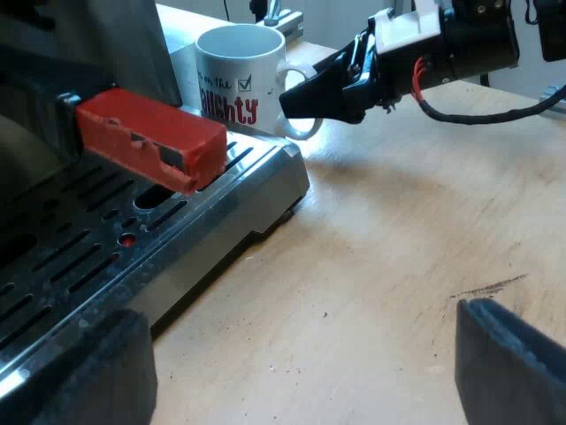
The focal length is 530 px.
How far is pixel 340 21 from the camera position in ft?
4.42

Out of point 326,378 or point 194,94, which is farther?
point 194,94

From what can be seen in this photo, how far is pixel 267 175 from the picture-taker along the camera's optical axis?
1.293ft

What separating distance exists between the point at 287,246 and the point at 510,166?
0.23 m

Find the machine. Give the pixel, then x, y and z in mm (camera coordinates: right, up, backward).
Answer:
(225, 190), at (-44, 24, -371)

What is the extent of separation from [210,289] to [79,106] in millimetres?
222

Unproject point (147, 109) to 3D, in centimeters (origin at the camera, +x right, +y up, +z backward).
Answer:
(-4.5, 3.7, -17.0)

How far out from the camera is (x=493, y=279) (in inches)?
15.13

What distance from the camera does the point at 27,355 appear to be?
0.27 metres

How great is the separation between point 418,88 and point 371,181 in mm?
102

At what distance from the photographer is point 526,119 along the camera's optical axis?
0.56 m

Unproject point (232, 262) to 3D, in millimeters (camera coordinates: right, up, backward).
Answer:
(-43, -27, -397)

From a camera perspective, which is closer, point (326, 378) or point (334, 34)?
point (326, 378)

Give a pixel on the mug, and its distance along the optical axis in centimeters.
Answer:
[232,80], 45.7 centimeters

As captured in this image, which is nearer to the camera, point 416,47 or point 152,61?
point 416,47

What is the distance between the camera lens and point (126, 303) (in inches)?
11.98

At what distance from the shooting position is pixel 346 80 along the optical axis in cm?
42.1

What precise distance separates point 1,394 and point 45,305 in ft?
0.18

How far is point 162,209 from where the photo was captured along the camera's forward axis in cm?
35.9
